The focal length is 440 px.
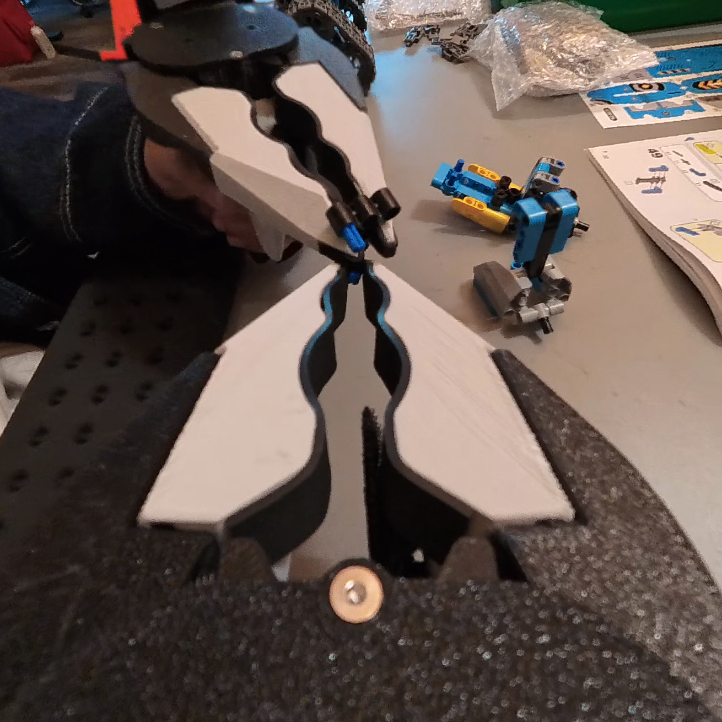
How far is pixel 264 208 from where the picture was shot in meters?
0.146

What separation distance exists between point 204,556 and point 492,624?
0.037 metres

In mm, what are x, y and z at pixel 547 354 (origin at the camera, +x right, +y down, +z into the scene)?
(100, -5, 239)

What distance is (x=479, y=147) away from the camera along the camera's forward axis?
34.4 cm

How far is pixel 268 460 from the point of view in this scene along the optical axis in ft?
0.243

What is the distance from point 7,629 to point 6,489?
0.194 metres

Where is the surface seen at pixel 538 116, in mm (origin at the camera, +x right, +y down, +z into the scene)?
(152, -212, 360)

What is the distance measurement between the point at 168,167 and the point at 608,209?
276 millimetres

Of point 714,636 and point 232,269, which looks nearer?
point 714,636

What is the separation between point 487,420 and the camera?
0.264ft

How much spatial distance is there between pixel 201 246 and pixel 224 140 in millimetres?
143

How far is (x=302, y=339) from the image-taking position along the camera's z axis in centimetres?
9.8

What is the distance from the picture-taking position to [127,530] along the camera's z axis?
65mm

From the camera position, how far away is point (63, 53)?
2314mm

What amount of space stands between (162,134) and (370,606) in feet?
0.545

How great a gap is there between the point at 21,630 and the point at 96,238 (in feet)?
0.845

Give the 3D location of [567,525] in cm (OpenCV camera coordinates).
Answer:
(2.9, 2.3, 6.6)

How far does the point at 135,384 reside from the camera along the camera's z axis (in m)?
0.231

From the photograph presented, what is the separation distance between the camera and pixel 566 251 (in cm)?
27.6
